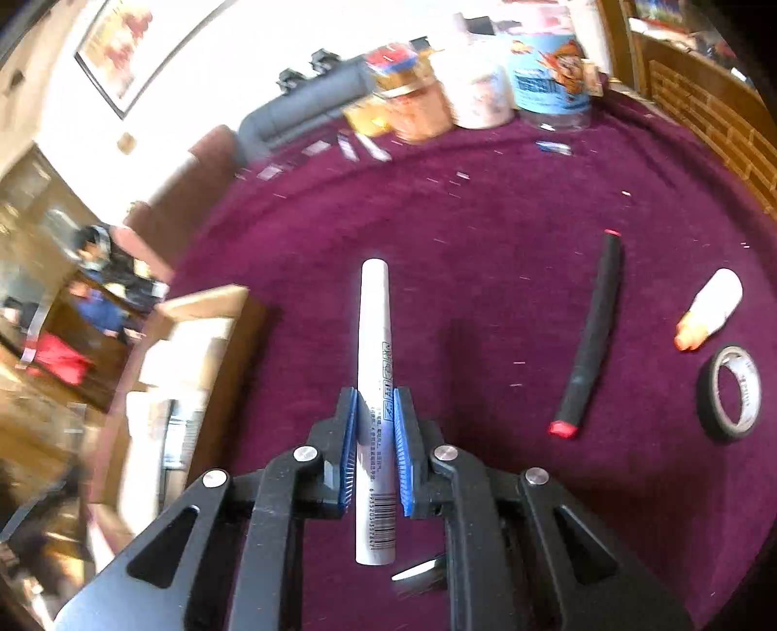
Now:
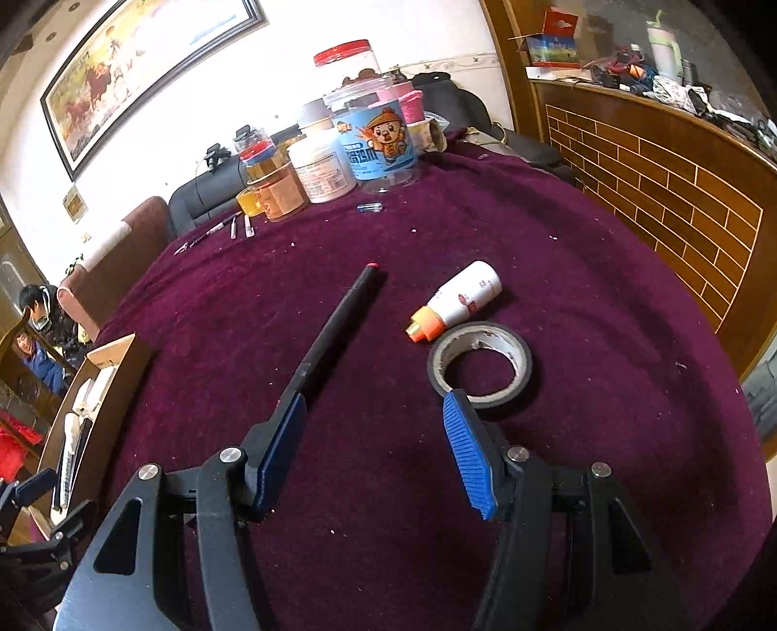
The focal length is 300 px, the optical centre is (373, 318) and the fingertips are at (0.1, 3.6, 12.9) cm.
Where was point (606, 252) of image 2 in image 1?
out of view
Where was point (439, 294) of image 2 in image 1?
[699, 297]
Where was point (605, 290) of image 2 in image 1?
out of view
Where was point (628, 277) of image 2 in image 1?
out of view
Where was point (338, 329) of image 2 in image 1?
[604, 318]
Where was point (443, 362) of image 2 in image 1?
[718, 382]
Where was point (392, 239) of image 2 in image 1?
[602, 196]
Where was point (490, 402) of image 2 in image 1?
[738, 433]
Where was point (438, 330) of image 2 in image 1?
[703, 341]
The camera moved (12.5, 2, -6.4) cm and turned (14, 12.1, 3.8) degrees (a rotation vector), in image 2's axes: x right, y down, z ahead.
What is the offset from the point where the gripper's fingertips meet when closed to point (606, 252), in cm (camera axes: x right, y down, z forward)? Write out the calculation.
Match in image 1: out of view, so can't triangulate
Depth ≈ 17.4 cm
Right of the camera ≈ 17.8 cm
Down from the camera ≈ -5.1 cm
From the fingertips = (right, down, depth) - fingertips = (17.8, -5.1, 17.4) - (0.1, 3.6, 12.9) = (17.7, -8.7, 4.5) cm
Between the fingers? no
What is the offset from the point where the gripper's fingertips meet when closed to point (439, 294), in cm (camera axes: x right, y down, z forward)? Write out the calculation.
Match in image 1: (699, 297)
Lens distortion: too large to triangulate
Depth ≈ 19.0 cm
Right of the camera = (x - centre x) · depth / focal length = (439 - 373) · 19.0 / 300 = 4.2 cm
Down from the camera = (y - centre y) · depth / focal length = (294 - 318) · 19.0 / 300 = -1.5 cm
From the fingertips = (right, down, depth) - fingertips = (4.2, -1.5, 19.0) - (0.1, 3.6, 12.9) = (4.1, -5.1, 6.1) cm
Between the fingers? no
